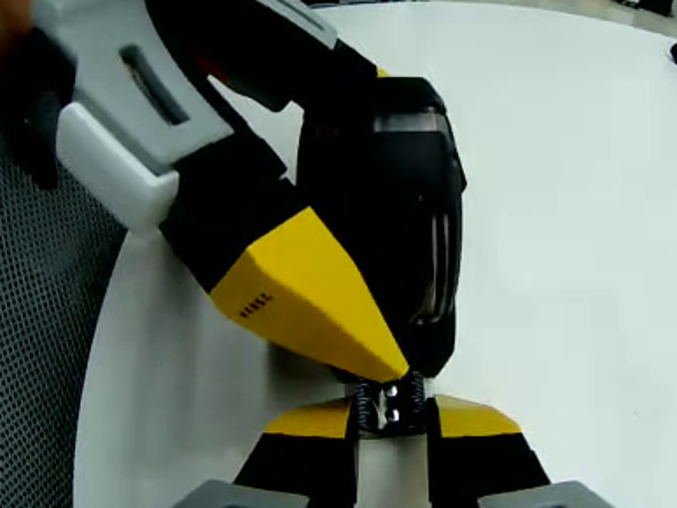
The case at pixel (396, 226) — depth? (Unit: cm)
9.0

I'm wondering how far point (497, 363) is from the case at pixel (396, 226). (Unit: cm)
7.9

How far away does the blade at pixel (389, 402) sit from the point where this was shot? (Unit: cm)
11.4

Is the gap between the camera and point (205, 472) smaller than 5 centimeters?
nope

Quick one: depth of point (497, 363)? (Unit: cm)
13.0

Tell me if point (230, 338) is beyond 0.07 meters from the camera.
yep

